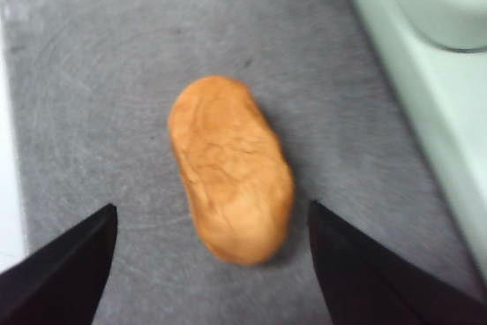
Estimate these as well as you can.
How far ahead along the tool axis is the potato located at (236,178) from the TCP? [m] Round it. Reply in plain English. In the gripper's forward direction, the gap from the tips to the potato located at (236,178) measures 0.05 meters.
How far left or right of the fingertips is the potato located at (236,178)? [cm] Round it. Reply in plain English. The left/right displacement of the potato located at (236,178) relative to the tool tip is 1 centimeter right.
